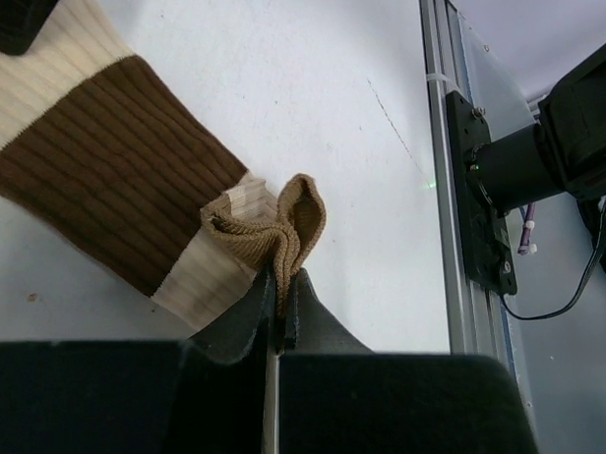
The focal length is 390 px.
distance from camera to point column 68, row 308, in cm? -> 12.2 cm.
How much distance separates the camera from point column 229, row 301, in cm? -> 15.4 cm.
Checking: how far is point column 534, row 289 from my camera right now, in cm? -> 37.9 cm.
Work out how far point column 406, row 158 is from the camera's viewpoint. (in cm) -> 30.0 cm.
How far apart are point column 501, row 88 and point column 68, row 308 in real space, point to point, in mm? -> 575 mm.
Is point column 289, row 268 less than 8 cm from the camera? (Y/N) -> N.
